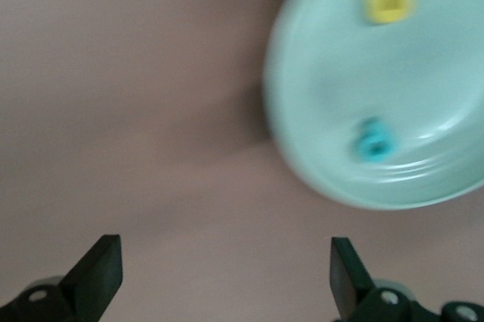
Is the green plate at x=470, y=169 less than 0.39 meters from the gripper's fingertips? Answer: yes
